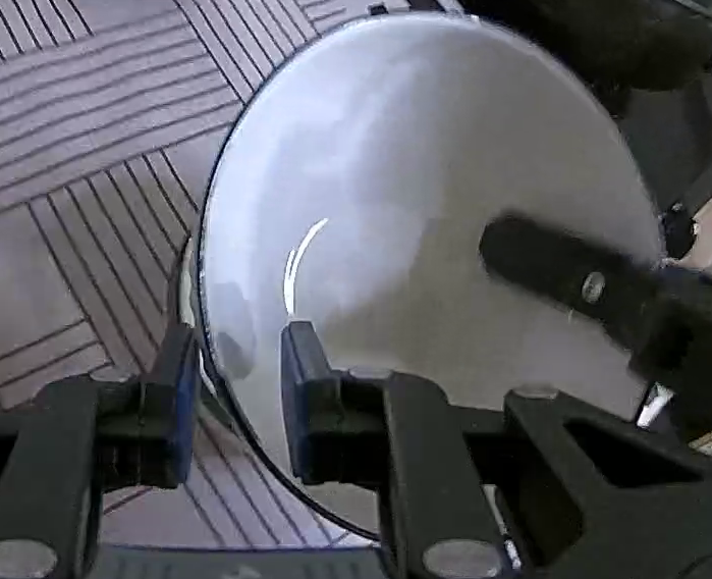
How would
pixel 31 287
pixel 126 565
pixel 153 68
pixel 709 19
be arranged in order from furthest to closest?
pixel 709 19, pixel 153 68, pixel 31 287, pixel 126 565

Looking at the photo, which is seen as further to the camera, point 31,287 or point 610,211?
point 31,287

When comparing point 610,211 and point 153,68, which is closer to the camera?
point 610,211

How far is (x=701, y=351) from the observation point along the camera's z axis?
18.8cm

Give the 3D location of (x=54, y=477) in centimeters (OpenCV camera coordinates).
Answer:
(-3.1, 2.1, 7.5)

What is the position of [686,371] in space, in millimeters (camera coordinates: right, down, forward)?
(89, 24, 192)

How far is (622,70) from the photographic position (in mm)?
517

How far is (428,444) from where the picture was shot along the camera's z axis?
8.8 cm

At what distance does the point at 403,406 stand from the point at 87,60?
1.071 feet

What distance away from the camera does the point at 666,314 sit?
0.618 ft

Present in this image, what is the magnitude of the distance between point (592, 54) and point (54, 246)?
15.14 inches

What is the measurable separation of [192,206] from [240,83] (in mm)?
83

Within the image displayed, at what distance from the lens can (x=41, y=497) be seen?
0.230ft

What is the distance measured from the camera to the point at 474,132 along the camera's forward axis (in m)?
0.197

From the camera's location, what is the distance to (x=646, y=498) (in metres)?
0.075

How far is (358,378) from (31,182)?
0.266 meters

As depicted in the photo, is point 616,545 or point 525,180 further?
point 525,180

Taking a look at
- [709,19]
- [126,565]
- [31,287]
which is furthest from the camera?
[709,19]

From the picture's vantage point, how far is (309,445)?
0.104 m

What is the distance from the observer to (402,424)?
0.093 m

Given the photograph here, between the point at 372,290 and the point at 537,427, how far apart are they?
11.3 cm

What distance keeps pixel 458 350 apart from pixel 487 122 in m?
0.062

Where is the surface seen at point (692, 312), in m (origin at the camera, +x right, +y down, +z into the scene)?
(0.088, 0.009, 0.186)
